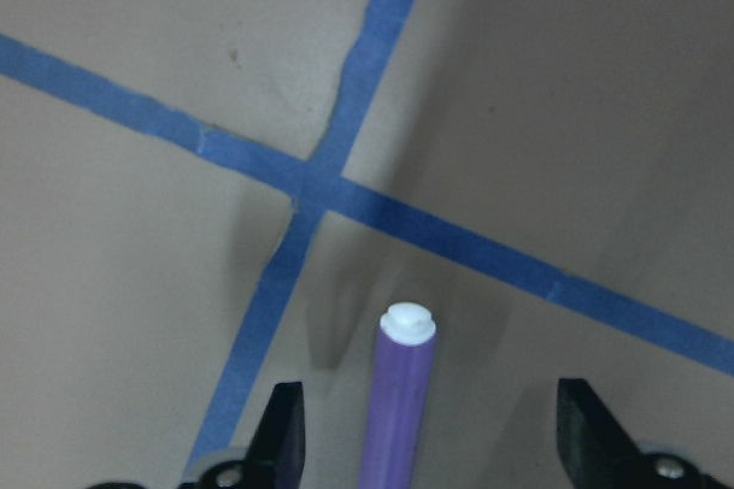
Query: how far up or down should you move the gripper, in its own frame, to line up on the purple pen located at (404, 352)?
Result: 0.8in up
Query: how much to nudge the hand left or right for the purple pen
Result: 0.3in left
